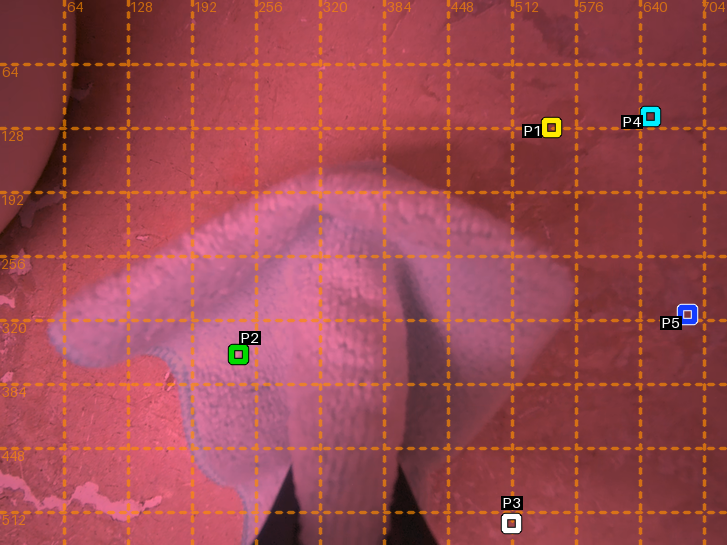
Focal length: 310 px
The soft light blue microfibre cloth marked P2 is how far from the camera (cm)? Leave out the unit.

8.5

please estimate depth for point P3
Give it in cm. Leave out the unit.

13.2

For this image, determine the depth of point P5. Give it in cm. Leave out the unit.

13.2

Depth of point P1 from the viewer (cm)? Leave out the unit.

14.1

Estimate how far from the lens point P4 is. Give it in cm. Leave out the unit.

13.8

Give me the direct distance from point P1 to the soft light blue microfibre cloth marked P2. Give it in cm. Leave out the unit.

15.4

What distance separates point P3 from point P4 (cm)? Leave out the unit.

16.9

